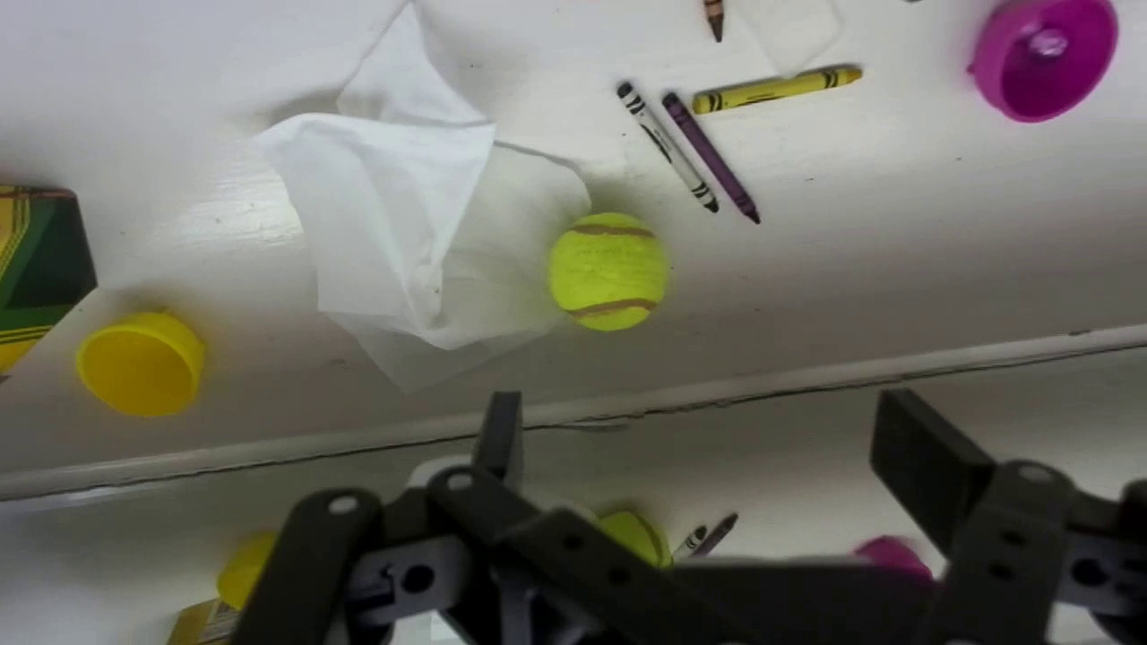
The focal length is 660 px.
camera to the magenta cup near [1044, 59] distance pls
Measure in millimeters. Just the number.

322

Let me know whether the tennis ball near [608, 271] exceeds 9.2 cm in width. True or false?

False.

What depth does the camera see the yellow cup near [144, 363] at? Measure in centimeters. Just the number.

37.9

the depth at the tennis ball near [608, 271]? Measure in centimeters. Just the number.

32.8

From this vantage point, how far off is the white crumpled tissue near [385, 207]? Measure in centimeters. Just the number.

35.9

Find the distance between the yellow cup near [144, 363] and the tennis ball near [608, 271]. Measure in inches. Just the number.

10.8

